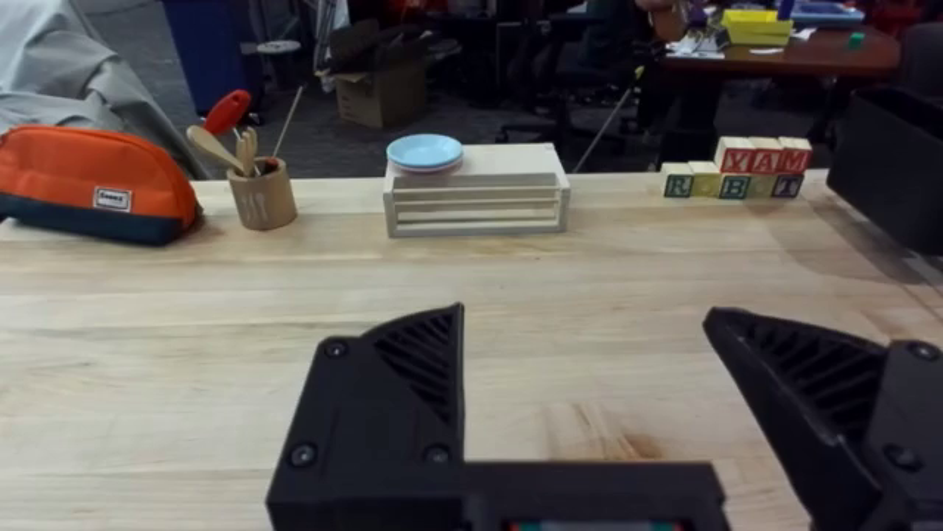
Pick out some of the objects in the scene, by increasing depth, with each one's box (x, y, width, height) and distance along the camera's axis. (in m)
black box: [827, 88, 116, 167]; 0.473 m
wooden spoon: [186, 125, 57, 49]; 0.531 m
orange pencil case: [0, 125, 200, 120]; 0.536 m
white wooden crate: [383, 143, 187, 94]; 0.537 m
wooden utensil cup: [227, 159, 69, 71]; 0.554 m
blue bowl: [386, 134, 77, 34]; 0.564 m
wooden letter block: [778, 137, 34, 37]; 0.584 m
wooden letter block: [750, 137, 32, 37]; 0.585 m
wooden letter block: [715, 137, 39, 37]; 0.586 m
wooden letter block: [662, 162, 32, 36]; 0.602 m
wooden letter block: [719, 176, 32, 23]; 0.605 m
wooden letter block: [747, 176, 31, 23]; 0.606 m
wooden letter block: [771, 174, 33, 25]; 0.606 m
wooden letter block: [688, 161, 33, 37]; 0.606 m
yellow box: [722, 10, 71, 36]; 1.622 m
black office chair: [495, 15, 144, 137]; 2.570 m
cardboard box: [330, 21, 96, 107]; 3.198 m

